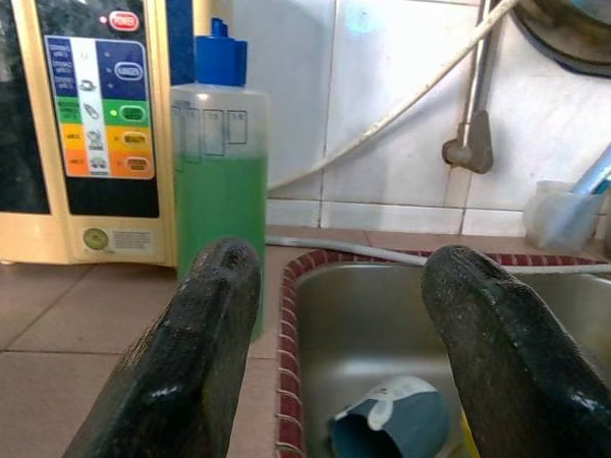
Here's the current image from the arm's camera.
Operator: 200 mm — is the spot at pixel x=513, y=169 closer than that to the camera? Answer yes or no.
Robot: no
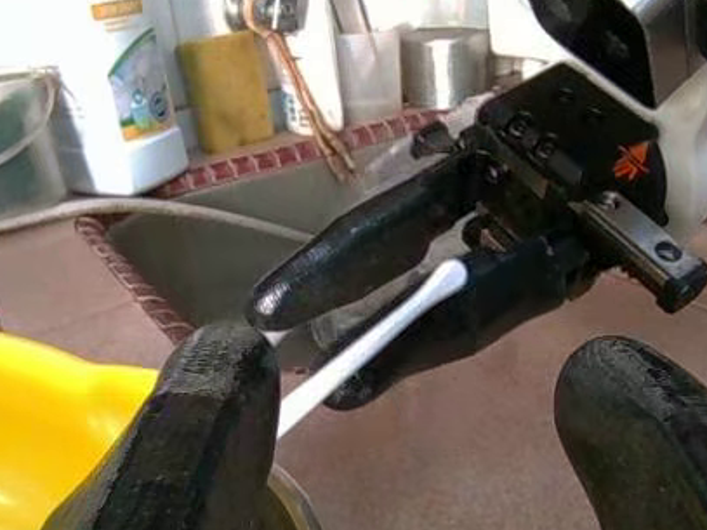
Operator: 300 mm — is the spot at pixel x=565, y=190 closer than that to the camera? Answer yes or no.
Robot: yes
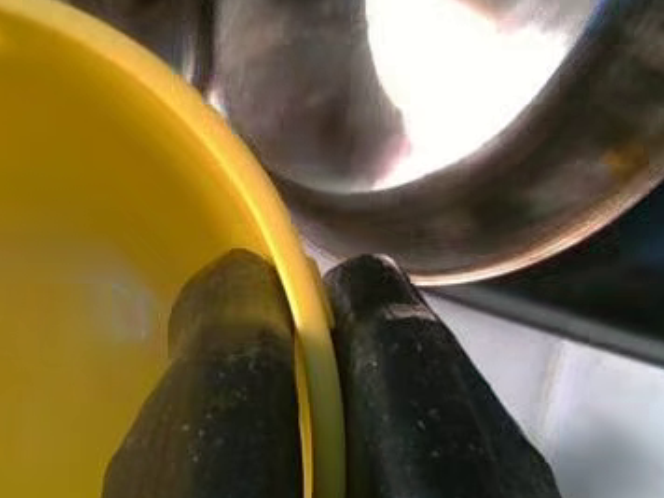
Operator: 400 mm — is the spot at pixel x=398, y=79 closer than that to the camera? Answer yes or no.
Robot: yes
